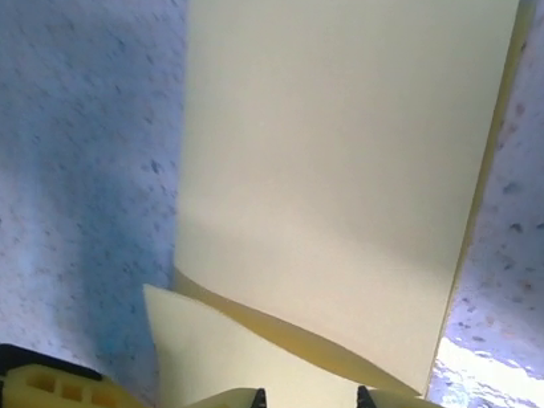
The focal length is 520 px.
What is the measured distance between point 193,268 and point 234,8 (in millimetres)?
84

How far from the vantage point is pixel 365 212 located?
129 millimetres

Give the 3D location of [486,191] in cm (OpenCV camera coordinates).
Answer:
(4.6, -0.3, 10.8)

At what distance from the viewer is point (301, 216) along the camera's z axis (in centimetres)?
14.3

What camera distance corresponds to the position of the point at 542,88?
3.86 inches

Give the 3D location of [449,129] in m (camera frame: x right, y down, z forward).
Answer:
(0.039, -0.016, 0.112)

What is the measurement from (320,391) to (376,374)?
0.02 m

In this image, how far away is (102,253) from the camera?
21.8 centimetres

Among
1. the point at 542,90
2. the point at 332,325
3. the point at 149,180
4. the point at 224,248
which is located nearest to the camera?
the point at 542,90

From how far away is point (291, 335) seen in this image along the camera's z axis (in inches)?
5.95

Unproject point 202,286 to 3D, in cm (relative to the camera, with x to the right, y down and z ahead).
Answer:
(-2.3, 2.8, 17.7)

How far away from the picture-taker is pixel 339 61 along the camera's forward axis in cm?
12.9

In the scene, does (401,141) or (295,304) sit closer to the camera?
(401,141)

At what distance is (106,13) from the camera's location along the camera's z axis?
19.4cm

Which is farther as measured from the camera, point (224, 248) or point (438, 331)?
point (224, 248)

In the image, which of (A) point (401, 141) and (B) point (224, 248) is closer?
(A) point (401, 141)

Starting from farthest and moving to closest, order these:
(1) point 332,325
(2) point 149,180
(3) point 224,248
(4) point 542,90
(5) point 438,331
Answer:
(2) point 149,180, (3) point 224,248, (1) point 332,325, (5) point 438,331, (4) point 542,90

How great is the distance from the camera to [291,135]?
0.14 meters

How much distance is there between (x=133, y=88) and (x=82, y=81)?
3.4 cm

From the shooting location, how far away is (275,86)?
144 millimetres

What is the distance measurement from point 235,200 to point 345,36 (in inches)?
2.34

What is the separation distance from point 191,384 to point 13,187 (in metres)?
0.15

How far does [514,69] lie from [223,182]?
90 millimetres
